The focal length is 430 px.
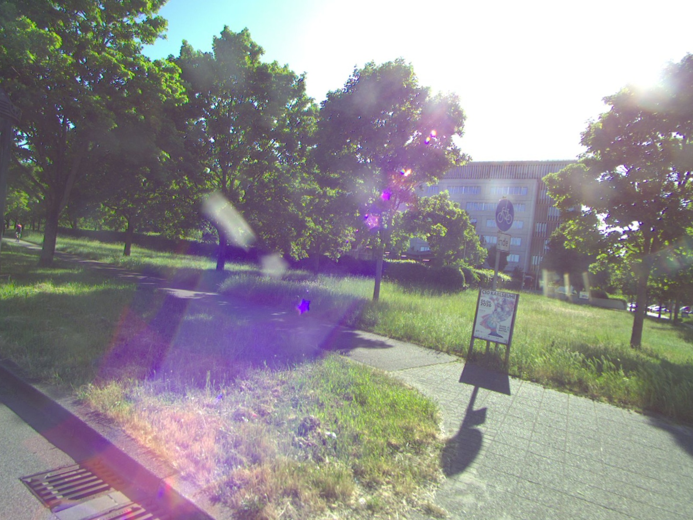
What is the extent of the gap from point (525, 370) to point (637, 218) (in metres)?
8.77

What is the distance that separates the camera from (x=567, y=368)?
6975mm

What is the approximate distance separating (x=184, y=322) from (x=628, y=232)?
14.6 meters

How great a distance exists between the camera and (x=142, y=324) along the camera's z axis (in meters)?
6.41

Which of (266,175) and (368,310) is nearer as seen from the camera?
(368,310)

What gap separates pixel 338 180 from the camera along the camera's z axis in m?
17.5

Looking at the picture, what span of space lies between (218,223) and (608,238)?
61.8ft

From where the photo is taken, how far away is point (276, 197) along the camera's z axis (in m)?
24.4

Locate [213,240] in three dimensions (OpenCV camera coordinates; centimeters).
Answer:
(-770, -111, 2440)

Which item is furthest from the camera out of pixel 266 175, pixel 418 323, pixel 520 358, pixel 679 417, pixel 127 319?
pixel 266 175

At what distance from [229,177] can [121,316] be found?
1775cm

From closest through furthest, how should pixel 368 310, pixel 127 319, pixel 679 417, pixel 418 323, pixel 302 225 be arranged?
pixel 679 417 → pixel 127 319 → pixel 418 323 → pixel 368 310 → pixel 302 225

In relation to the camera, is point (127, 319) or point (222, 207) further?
point (222, 207)

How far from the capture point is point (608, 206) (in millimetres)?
14005

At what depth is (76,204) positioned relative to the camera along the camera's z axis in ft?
88.0

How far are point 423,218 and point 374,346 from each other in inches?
403

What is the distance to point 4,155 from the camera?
1035 cm

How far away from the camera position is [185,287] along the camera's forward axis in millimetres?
14564

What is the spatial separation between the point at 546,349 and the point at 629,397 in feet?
7.12

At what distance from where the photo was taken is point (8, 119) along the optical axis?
10421 mm

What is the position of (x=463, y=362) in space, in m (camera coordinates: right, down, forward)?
(1.97, 1.68, 7.32)

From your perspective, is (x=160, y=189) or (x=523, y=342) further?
(x=160, y=189)

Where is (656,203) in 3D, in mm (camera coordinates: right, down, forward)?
(8788, -1535, 12706)
